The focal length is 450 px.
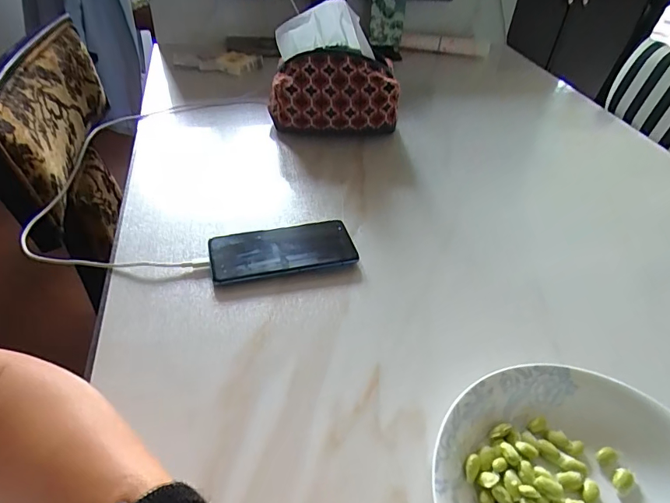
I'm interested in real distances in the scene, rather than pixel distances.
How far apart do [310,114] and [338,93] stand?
0.168 ft

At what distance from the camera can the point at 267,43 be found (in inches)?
36.08

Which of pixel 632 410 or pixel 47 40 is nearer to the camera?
pixel 632 410

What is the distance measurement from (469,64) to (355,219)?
74.4 centimetres

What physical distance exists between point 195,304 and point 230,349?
0.196ft

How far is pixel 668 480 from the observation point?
0.30 m

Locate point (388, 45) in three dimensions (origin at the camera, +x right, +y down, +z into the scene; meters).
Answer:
(0.122, -0.467, 1.028)

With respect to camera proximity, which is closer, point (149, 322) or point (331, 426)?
point (331, 426)

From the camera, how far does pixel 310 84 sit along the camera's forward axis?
638mm

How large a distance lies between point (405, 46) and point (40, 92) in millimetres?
745

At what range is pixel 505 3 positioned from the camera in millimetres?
1104

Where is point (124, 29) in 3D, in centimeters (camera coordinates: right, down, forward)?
(-54.6, -57.3, 117.3)

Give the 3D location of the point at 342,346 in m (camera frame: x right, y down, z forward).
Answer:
(0.007, 0.082, 0.392)

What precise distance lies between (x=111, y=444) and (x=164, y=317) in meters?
0.17

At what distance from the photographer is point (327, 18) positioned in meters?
0.66

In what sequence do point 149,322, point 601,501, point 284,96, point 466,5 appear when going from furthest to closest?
point 466,5, point 284,96, point 149,322, point 601,501

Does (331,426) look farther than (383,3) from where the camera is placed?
No

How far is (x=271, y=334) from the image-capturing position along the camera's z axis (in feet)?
1.30

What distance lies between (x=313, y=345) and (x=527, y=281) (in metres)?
0.23

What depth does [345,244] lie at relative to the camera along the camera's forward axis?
47.7cm

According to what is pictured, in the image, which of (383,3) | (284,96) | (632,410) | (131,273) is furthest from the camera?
(383,3)

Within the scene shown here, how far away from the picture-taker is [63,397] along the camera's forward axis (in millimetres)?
266

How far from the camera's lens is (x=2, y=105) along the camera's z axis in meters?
0.57
